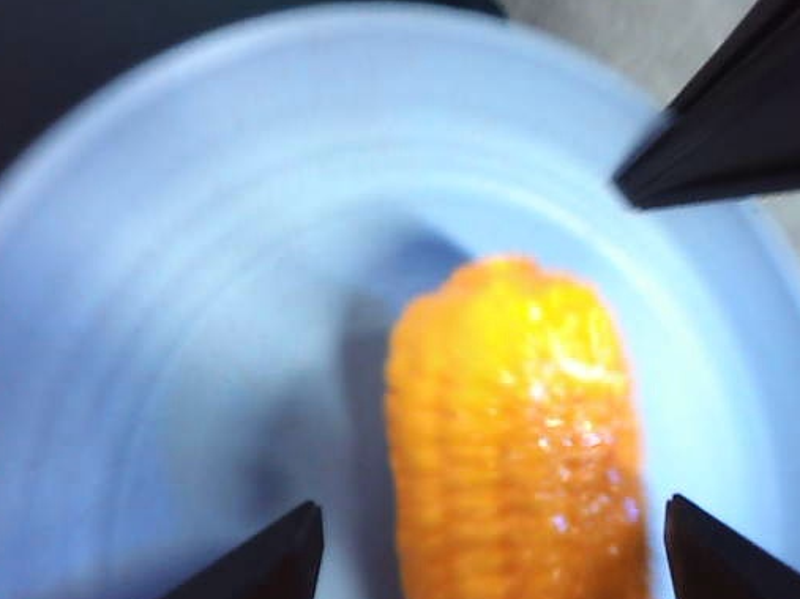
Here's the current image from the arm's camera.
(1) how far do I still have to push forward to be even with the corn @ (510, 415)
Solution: 0.4 in
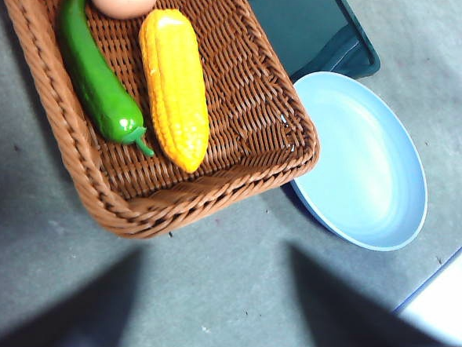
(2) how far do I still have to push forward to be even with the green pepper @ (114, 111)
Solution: 5.6 in
